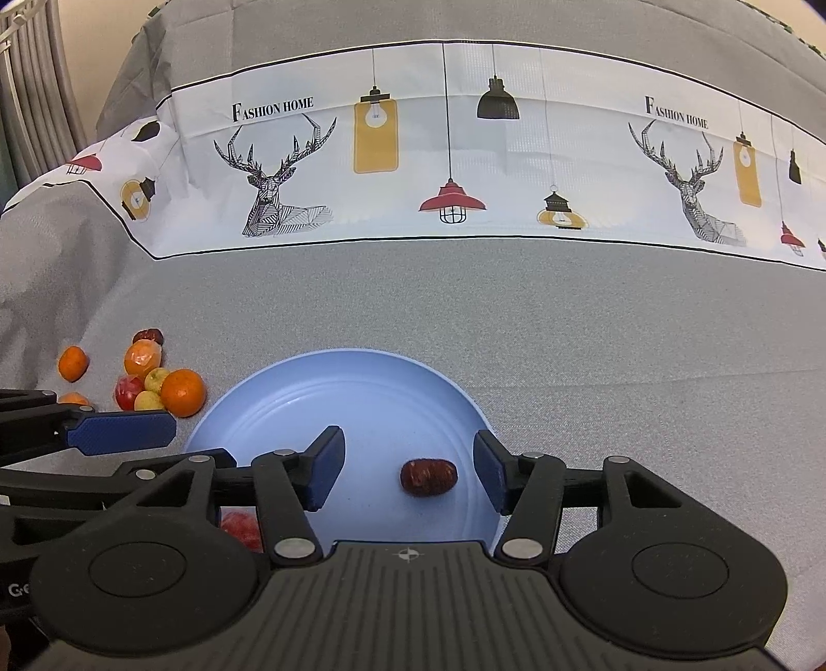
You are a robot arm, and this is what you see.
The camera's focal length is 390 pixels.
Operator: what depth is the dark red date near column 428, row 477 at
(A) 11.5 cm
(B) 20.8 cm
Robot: B
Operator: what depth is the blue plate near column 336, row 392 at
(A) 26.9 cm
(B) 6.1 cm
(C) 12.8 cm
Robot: A
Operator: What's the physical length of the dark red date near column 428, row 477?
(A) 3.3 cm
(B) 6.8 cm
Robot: A
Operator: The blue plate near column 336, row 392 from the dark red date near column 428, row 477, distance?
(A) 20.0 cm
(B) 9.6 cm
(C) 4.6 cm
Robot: B
